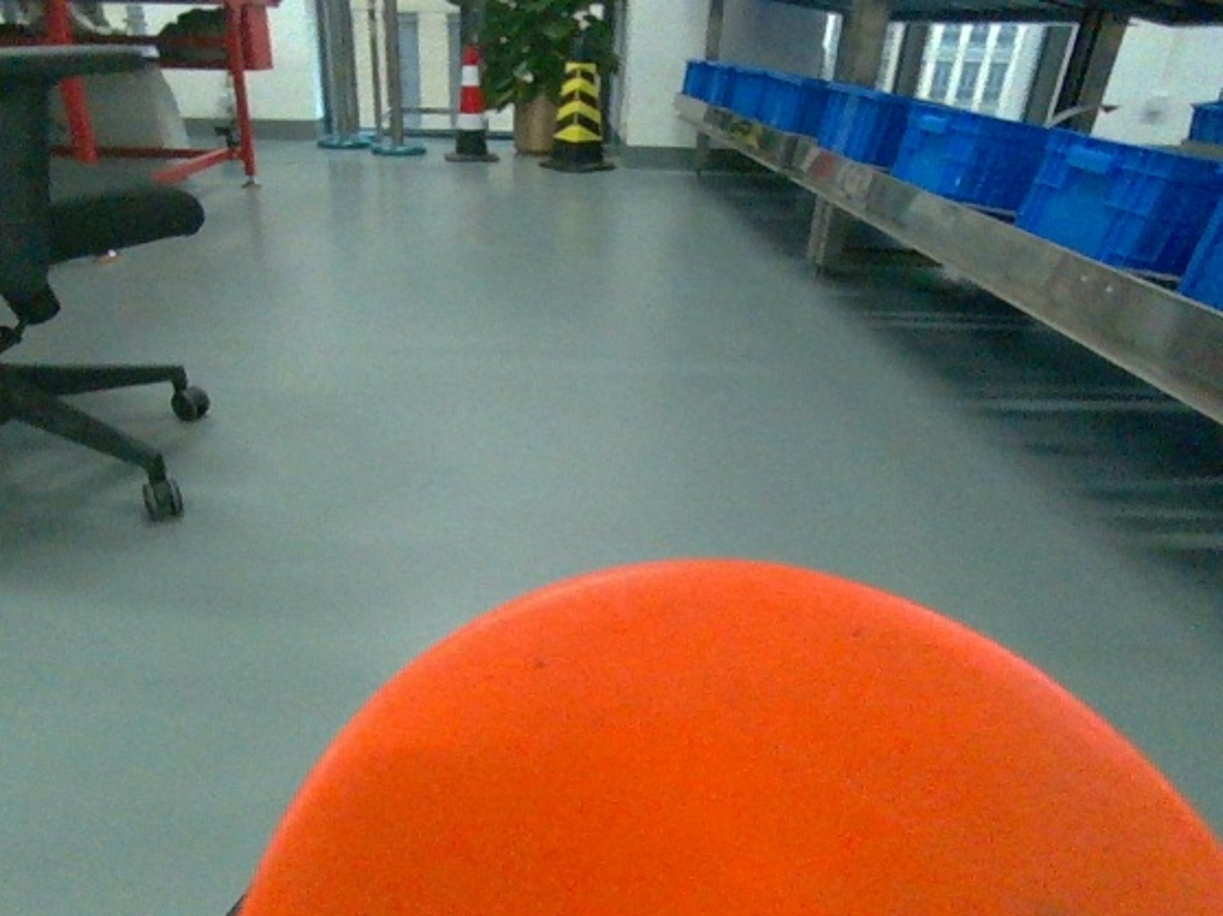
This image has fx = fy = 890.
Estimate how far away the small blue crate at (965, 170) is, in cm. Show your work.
Physical size ≈ 15.2 cm
Edges: (958, 201), (980, 114)
Size in pixels = √((980 - 958)² + (201 - 114)²) = 90 px
Depth = focal length × physical size / size in pixels = 890 × 15.2 / 90 = 150.3 cm
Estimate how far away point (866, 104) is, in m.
1.994
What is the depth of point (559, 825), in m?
0.075
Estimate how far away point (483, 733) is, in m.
0.082
